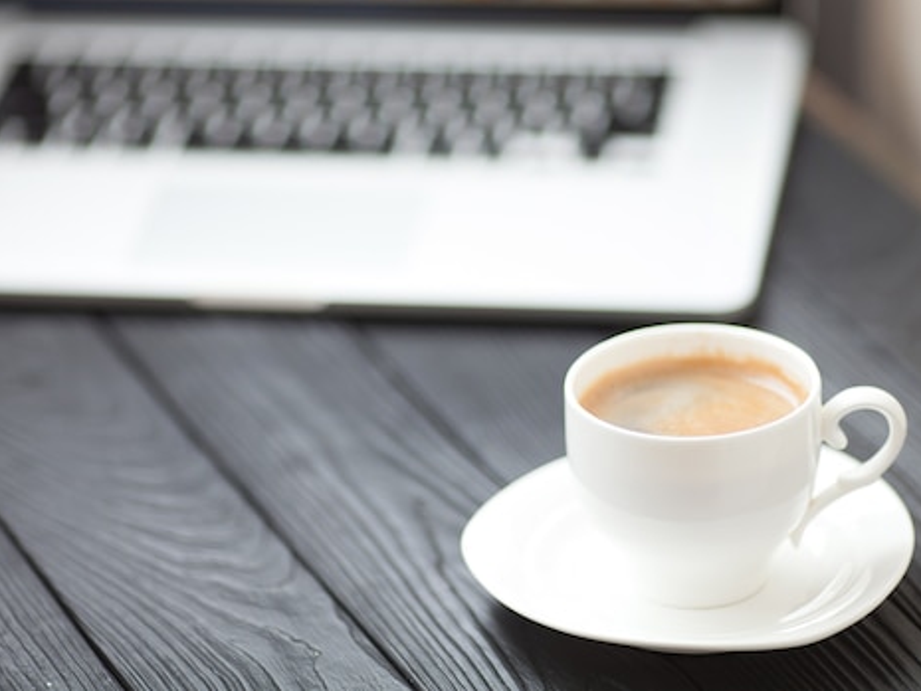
[request] How far away does the laptop trackpad located at (278, 228) sit from the point where this was shot?
Options: 108 centimeters | 74 centimeters
[reply] 108 centimeters
[request] How far away does the white saucer located at (609, 606) sit from the point where this was shot?
Options: 84 centimeters | 134 centimeters
[reply] 84 centimeters
[request] How far away does pixel (616, 503) sit from the point where this was shot?
Options: 82 centimeters | 168 centimeters | 345 centimeters | 40 centimeters
[reply] 82 centimeters
